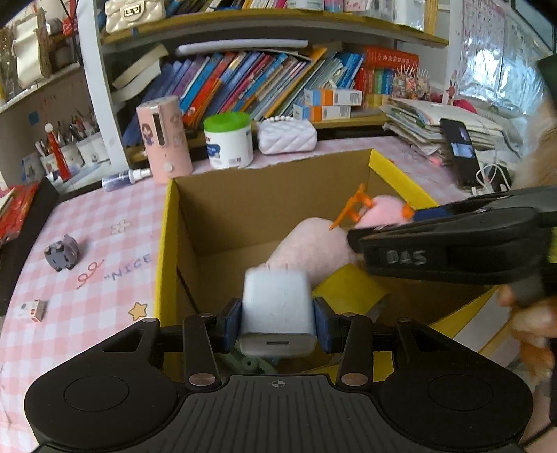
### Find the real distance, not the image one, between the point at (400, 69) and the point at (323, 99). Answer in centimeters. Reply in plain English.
In the real scene, the point at (400, 69) and the point at (323, 99) are separated by 29.7 cm, point to point.

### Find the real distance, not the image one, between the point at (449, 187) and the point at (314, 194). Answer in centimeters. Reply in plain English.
In the real scene, the point at (449, 187) and the point at (314, 194) are separated by 34.0 cm, point to point.

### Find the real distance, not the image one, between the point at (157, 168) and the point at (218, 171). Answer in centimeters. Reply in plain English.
In the real scene, the point at (157, 168) and the point at (218, 171) are separated by 26.7 cm, point to point.

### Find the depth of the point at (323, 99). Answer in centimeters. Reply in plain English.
Looking through the camera, the point at (323, 99) is about 56.6 cm away.

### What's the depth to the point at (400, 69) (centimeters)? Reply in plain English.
In this image, the depth of the point at (400, 69) is roughly 58.5 cm.

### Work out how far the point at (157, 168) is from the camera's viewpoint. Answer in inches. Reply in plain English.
From where the picture was taken, the point at (157, 168) is about 17.7 in away.

